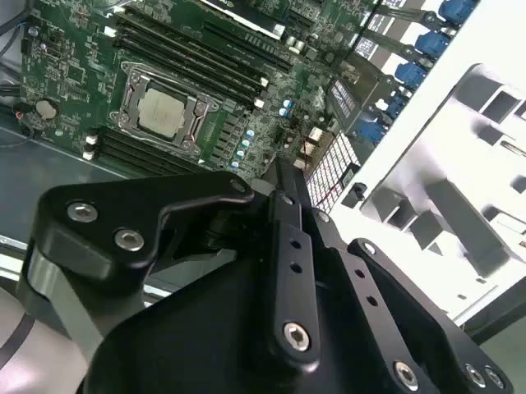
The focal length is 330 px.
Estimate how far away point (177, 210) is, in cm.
9.2
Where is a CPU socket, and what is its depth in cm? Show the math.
Position in the image: (160, 111)
Endpoints: (148, 141), (173, 76)
Size in the image = sqrt((173 - 148)**2 + (141 - 76)**2) = 70 px
Real size ~ 7.6 cm
Distance = focal length * real size / size in the image = 330 * 7.6 / 70 = 35.8 cm
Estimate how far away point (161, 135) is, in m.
0.35
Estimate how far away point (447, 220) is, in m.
0.36
